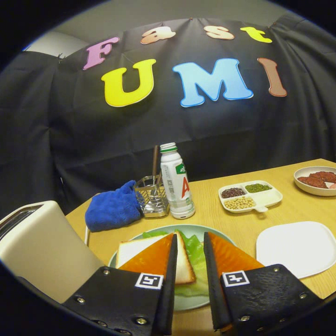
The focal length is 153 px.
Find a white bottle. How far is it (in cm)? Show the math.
Position in the image: (176, 186)
Endpoints: (164, 184), (187, 178)
Span in the image = sqrt((187 - 164)^2 + (184 - 178)^2) = 24 px
Actual span ≈ 5.5 cm
Depth = focal length * actual span / span in the image = 153 * 5.5 / 24 = 35.1 cm
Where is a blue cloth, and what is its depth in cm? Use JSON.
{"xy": [113, 206], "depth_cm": 37.9}
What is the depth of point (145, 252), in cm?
10.3
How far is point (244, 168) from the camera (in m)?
0.698
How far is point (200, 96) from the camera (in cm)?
61.0
